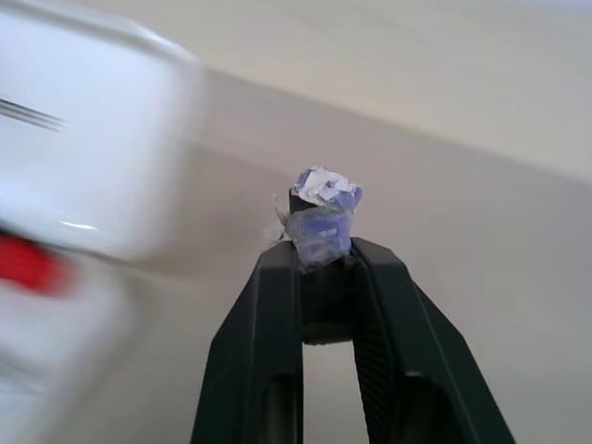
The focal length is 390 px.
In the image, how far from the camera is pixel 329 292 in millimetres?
83

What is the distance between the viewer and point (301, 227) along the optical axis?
85 millimetres

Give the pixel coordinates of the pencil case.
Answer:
(68, 174)

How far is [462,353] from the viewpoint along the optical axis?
63 mm

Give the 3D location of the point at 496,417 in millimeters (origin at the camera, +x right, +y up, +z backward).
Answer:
(30, -30, -58)

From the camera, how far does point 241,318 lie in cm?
6.7

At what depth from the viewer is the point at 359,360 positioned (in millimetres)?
77

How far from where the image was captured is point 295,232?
86 mm

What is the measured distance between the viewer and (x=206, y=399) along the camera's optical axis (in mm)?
59

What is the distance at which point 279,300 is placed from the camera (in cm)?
6.8
